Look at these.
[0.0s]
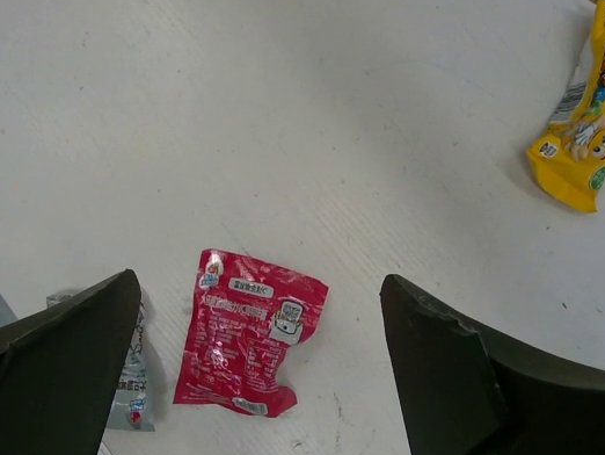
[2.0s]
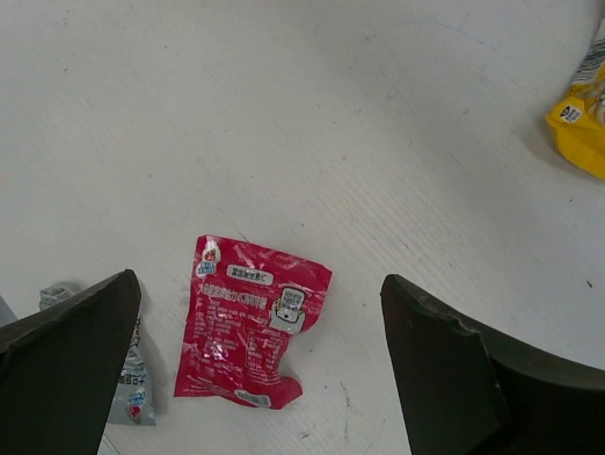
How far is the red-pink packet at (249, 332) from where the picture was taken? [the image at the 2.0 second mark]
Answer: Estimated at 272 millimeters.
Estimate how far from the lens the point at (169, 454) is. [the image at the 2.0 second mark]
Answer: Depth: 288 millimeters.
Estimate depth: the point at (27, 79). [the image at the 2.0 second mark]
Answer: Depth: 304 millimeters.
